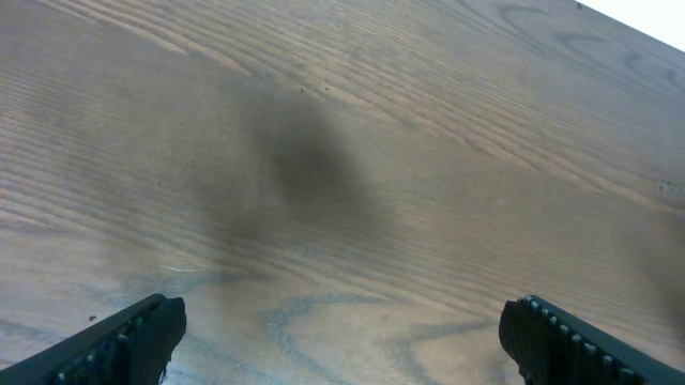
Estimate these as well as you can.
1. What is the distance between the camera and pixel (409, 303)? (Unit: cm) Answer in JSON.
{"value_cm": 31}
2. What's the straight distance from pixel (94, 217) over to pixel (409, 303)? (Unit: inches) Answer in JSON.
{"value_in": 10}
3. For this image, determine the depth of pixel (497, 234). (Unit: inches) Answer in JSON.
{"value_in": 14}
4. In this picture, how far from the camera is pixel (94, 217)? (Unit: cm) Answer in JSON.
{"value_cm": 26}
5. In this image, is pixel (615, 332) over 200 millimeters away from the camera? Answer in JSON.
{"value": true}
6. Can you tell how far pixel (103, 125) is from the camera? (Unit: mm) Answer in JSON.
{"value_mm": 283}
